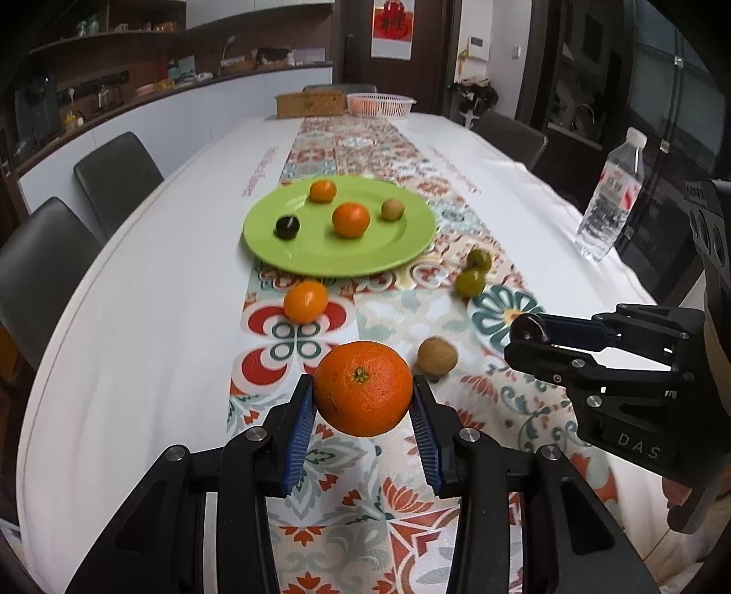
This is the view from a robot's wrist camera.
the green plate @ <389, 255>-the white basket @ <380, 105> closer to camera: The green plate
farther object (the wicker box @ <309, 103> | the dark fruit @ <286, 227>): The wicker box
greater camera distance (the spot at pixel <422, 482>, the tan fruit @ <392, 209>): The tan fruit @ <392, 209>
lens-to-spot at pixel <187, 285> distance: 25.5 centimeters
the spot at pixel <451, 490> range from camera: 6.4 centimeters
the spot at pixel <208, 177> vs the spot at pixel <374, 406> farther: The spot at pixel <208, 177>
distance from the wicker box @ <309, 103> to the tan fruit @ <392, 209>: 83.9 centimeters
